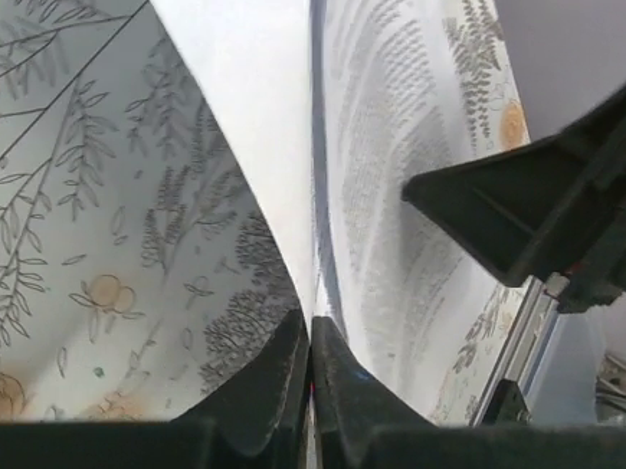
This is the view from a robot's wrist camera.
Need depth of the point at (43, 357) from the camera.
161 millimeters.
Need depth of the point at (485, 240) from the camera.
254 millimeters.
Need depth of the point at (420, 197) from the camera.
279 millimeters.
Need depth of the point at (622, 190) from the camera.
227 millimeters.
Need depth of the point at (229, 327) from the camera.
213 millimeters.
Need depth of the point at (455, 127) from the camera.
330 millimeters.
